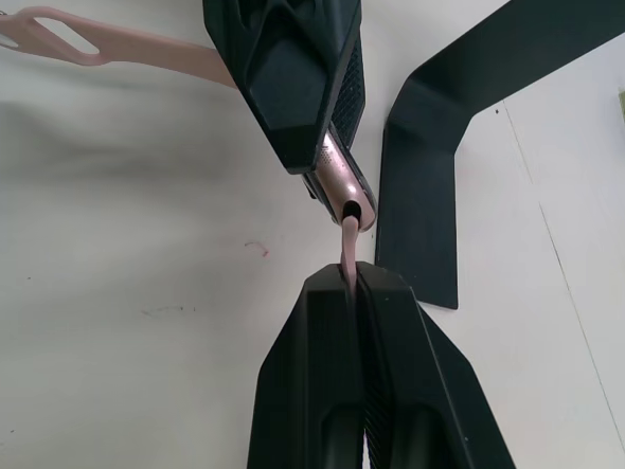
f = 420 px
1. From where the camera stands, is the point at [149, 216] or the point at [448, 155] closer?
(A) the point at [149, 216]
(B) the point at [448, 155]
(A)
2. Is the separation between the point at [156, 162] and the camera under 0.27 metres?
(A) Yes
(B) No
(A)
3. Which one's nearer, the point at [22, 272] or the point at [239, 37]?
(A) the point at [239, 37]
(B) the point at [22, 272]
(A)
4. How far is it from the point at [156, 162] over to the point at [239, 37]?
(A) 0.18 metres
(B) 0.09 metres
(B)
